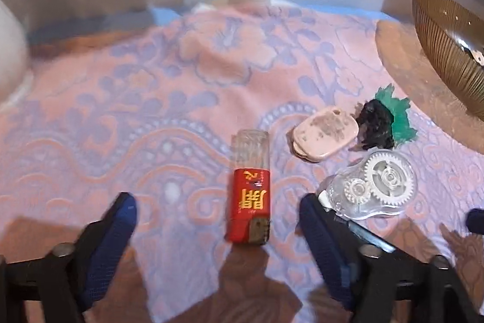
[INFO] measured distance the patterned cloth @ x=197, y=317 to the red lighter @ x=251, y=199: 7.2 centimetres
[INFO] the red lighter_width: 2.1 centimetres
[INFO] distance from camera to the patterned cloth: 11.0 centimetres
